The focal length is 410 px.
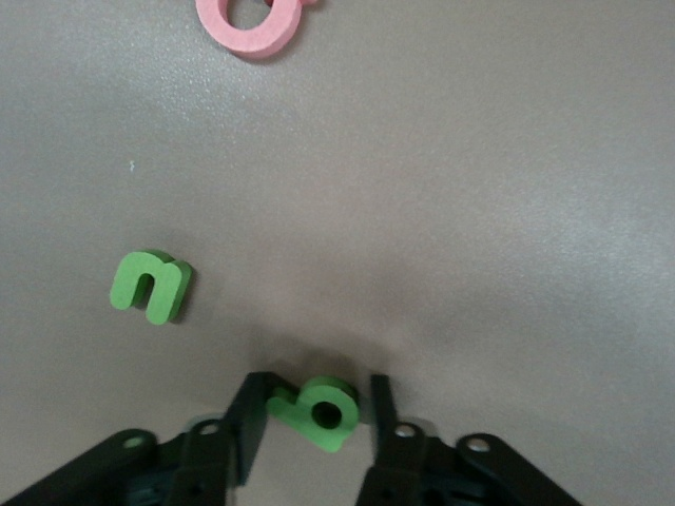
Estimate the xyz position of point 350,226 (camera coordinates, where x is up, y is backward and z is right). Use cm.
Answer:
(1.1, -14.6, 0.3)

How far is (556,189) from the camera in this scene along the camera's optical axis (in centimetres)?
14.0

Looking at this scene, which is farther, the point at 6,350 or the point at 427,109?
the point at 6,350

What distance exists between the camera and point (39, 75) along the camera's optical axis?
14.5 centimetres

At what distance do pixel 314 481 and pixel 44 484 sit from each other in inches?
3.89

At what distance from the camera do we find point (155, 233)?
15.2 cm

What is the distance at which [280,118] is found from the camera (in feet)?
0.466

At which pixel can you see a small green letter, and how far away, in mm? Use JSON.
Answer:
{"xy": [316, 406], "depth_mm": 153}

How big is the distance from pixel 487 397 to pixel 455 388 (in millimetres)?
13

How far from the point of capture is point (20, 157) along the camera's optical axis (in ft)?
0.493

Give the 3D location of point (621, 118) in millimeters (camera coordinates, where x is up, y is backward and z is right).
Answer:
(46, -135, 93)

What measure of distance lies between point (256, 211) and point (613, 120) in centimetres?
12.5

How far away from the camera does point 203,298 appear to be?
154mm

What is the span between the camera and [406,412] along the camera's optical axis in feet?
0.513

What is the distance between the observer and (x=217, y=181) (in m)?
0.147

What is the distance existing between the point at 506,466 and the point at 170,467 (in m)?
0.086
